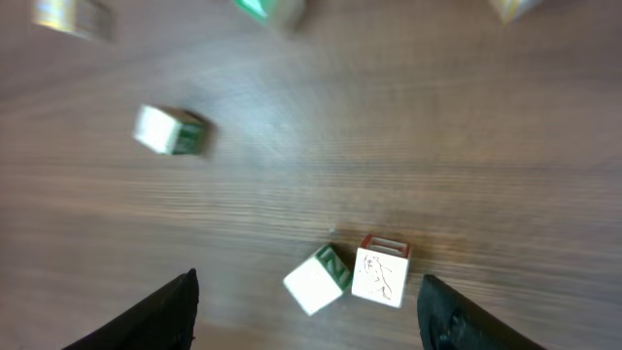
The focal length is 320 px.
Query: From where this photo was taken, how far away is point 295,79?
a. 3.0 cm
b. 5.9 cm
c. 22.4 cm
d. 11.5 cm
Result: c
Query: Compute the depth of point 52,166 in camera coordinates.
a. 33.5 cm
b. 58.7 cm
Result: a
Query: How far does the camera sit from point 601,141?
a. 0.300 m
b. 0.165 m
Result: b
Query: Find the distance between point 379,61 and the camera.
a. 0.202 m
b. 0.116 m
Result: a
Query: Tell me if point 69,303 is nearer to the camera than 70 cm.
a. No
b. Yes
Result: b
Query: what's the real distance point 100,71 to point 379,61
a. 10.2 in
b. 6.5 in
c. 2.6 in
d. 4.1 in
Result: a
